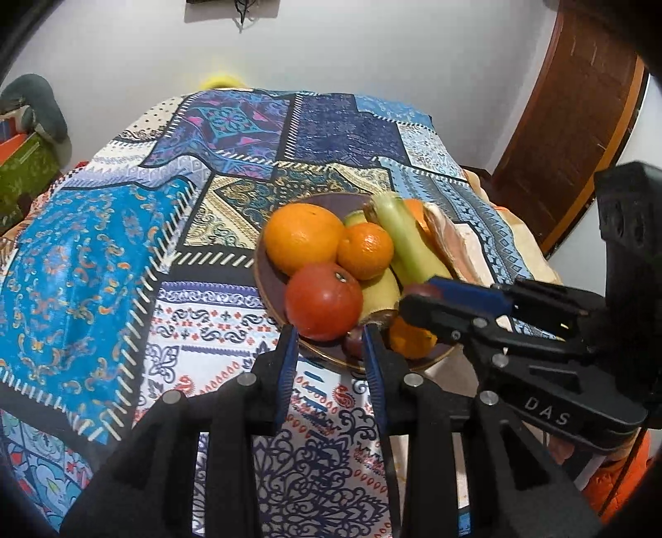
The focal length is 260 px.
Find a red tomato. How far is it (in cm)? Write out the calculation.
Location: (322, 296)
Edges: (323, 262), (323, 341)
Span in the image = 341 − 262 = 79 px
Physical span ≈ 4.6 cm
Distance = focal length × physical span ÷ span in the image = 260 × 4.6 ÷ 79 = 15.1 cm
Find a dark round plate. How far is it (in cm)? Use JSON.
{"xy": [272, 282], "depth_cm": 17.9}
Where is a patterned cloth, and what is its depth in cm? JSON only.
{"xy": [129, 296], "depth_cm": 14.6}
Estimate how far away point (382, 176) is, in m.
0.334
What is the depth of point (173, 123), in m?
0.292
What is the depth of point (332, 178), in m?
0.315
